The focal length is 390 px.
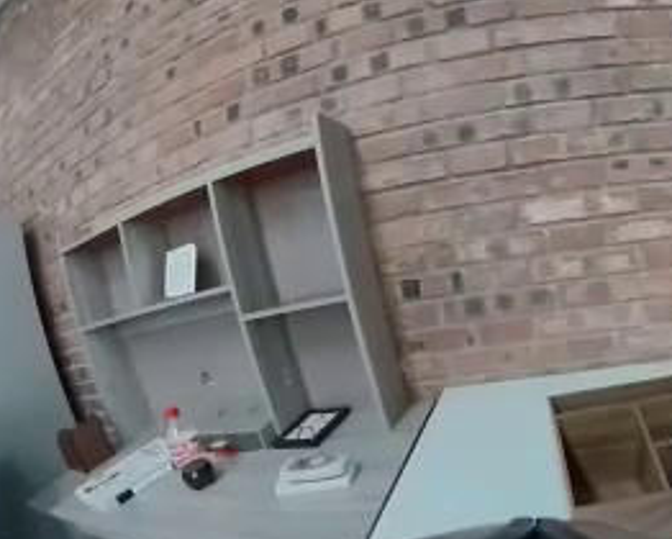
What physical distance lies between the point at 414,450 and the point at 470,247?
0.40 metres

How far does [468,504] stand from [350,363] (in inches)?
19.74

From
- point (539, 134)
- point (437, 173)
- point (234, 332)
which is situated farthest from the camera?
point (234, 332)

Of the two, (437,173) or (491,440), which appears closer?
(491,440)

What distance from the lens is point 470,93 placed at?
709mm

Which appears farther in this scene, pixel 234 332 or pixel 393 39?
pixel 234 332

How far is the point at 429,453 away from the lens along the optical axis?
575mm

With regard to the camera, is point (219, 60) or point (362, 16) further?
point (219, 60)

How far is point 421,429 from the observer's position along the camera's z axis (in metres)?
0.71

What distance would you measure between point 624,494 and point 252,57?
1097 millimetres

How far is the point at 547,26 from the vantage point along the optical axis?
2.044 ft

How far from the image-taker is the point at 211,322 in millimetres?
1069

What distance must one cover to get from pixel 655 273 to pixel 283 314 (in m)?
0.82

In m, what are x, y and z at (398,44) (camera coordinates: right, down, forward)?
(0.093, -0.455, 0.765)

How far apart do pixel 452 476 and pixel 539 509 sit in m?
0.15

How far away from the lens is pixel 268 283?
0.94 metres

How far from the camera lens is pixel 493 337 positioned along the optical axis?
745 millimetres

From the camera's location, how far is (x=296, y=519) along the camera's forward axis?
1.797ft

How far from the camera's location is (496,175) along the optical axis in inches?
27.68

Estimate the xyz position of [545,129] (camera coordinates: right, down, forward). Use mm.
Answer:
(364, -280, 649)

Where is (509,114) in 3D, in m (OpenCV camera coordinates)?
(0.301, -0.308, 0.678)

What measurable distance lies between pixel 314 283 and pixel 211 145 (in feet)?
1.40

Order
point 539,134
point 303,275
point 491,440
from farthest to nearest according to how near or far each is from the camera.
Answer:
point 303,275 → point 539,134 → point 491,440
